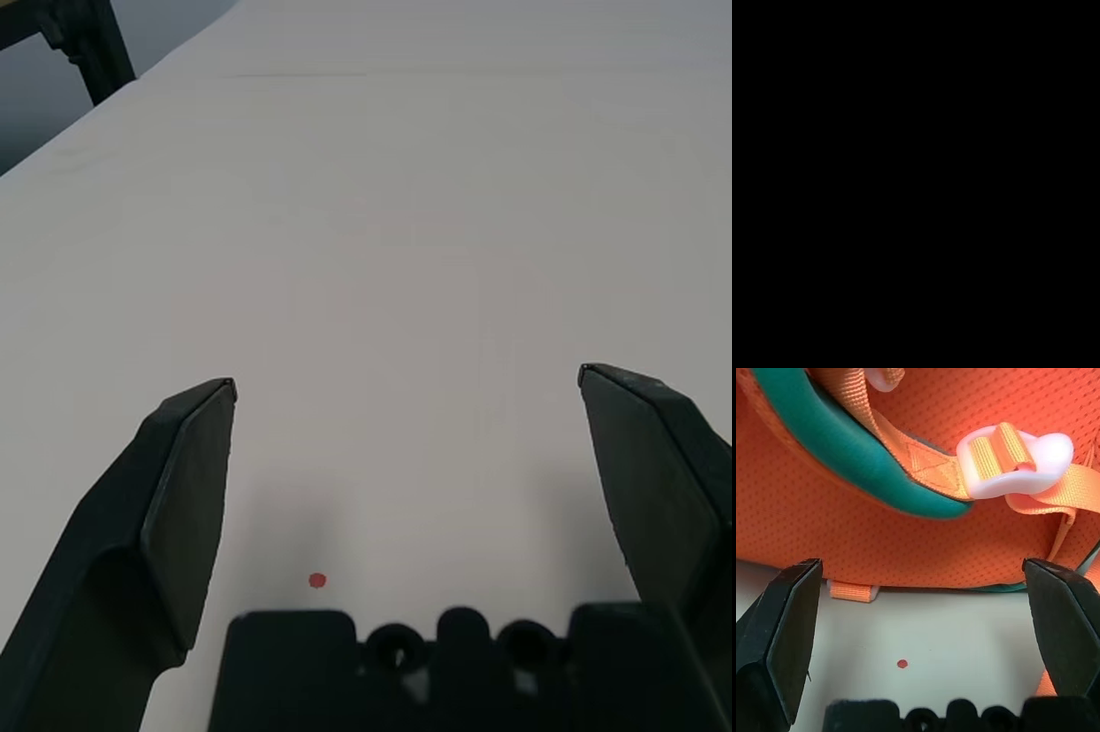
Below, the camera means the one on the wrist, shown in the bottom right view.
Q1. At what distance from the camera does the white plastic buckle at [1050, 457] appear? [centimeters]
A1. About 13.3 cm.

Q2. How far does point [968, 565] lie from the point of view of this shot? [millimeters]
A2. Maybe 185 mm.

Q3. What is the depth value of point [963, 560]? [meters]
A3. 0.182 m from the camera.

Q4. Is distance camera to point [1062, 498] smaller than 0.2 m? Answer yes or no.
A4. yes

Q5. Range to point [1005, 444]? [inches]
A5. 5.2 in, roughly.

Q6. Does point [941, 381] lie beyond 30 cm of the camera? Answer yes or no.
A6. no

